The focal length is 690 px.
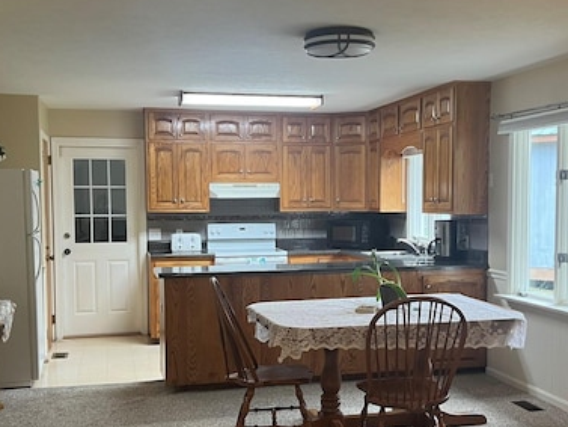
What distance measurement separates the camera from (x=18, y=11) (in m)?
3.28

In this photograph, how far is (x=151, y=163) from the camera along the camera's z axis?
6.78 metres

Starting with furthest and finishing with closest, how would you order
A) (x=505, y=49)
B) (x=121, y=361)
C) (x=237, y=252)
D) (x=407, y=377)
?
(x=237, y=252) > (x=121, y=361) > (x=505, y=49) > (x=407, y=377)

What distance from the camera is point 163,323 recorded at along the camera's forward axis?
498 centimetres

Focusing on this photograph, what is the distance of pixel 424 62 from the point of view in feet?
14.7

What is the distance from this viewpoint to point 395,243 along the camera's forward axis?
7.27 meters

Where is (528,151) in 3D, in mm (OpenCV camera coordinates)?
(1762, -443, 4954)

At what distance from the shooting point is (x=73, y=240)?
6892mm

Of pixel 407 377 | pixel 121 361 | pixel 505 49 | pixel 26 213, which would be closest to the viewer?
pixel 407 377

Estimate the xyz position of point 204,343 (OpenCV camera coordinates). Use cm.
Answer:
(-57, 93, 494)

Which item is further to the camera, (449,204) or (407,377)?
(449,204)

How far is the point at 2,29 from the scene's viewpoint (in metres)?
3.62

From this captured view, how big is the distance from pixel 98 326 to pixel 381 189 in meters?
3.19

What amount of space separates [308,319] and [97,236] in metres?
3.87

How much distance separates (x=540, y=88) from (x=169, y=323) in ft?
9.96

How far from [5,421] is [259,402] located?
1.61m

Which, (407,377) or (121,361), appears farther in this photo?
(121,361)

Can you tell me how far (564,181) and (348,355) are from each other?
1.98 metres

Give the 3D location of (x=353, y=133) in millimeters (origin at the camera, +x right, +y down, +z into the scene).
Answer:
(719, -821, 7164)

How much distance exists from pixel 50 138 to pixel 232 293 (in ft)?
9.58

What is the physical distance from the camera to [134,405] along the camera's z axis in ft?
15.3

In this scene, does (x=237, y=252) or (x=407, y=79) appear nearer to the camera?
(x=407, y=79)

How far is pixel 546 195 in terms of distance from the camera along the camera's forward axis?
4.77m
